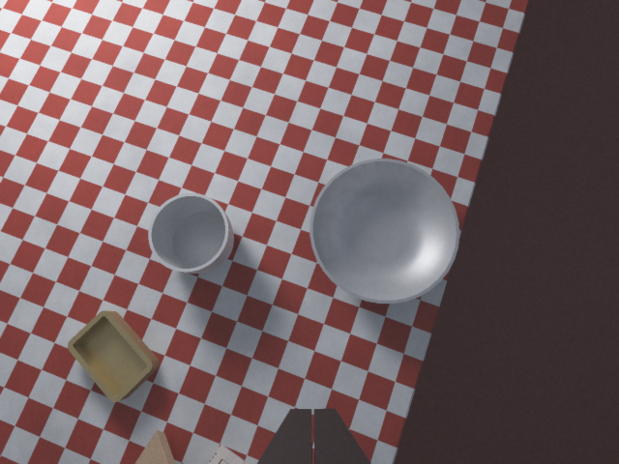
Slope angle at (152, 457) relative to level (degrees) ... 51
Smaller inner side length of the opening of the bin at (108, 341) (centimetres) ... 4.0
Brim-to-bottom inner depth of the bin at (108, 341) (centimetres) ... 1.2
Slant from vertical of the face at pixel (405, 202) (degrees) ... 61
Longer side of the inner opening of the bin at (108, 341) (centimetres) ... 6.7
